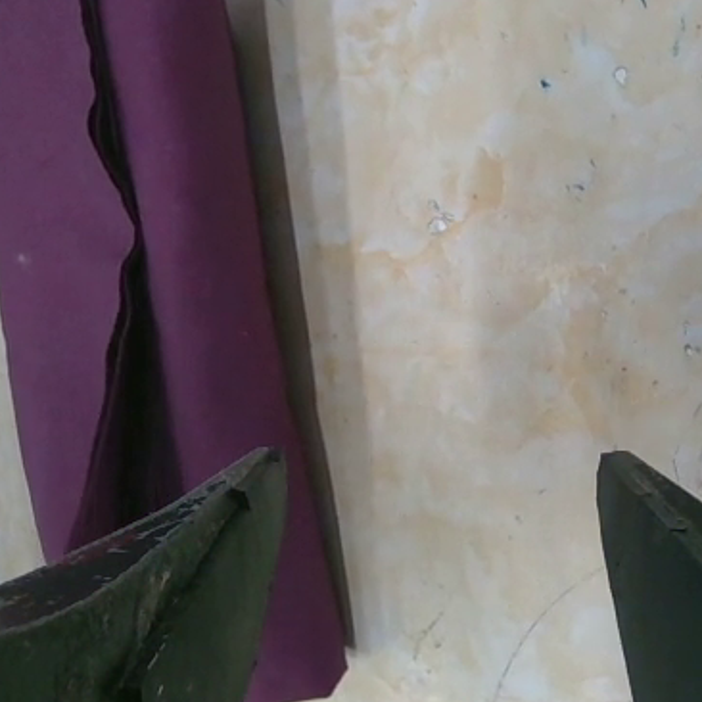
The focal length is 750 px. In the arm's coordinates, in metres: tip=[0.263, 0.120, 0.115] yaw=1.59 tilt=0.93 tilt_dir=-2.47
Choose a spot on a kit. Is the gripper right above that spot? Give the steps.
Kit: at (156, 171)
Going straight down, the gripper lands at: (658, 369)
Error right in the picture: about -0.172 m
Error up in the picture: about 0.059 m
Picture right, in the arm's axes = (cos(yaw), sin(yaw)) = (cos(1.59), sin(1.59)) = (-0.019, 1.000)
Picture up, in the arm's axes = (-sin(yaw), cos(yaw)) = (-1.000, -0.019)
Move = error right * picture right + error up * picture up = -0.172 * (-0.019, 1.000) + 0.059 * (-1.000, -0.019) = (-0.056, -0.173) m
Target = tip + move = (0.263, 0.120) + (-0.056, -0.173) = (0.207, -0.053) m
Distance to move = sqrt((-0.056)^2 + (-0.173)^2) = 0.182 m
Lined up (within 0.02 m)? 0.182 >= 0.02, so no
